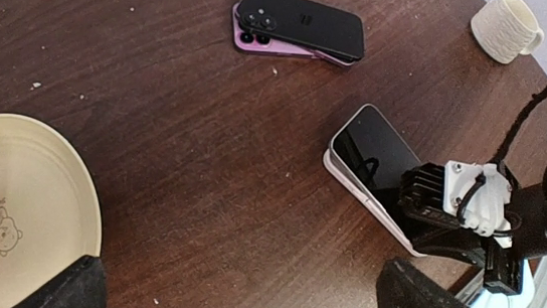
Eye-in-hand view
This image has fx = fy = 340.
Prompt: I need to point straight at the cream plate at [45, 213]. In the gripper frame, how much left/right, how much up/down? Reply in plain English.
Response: Aligning the claw with the cream plate at [45, 213] in the gripper's own frame takes 167 millimeters to the left and 98 millimeters down.

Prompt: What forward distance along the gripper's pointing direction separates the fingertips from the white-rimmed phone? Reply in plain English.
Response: Looks like 193 millimeters.

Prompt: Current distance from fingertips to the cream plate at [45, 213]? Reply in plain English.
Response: My estimate: 228 millimeters.

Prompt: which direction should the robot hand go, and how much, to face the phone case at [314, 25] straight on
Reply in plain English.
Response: Correction is 80 millimeters to the right and 18 millimeters up.

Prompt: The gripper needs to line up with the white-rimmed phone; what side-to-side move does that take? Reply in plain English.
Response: That's 117 millimeters to the right.

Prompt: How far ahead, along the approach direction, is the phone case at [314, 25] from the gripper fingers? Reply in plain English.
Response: About 311 millimeters along the axis.

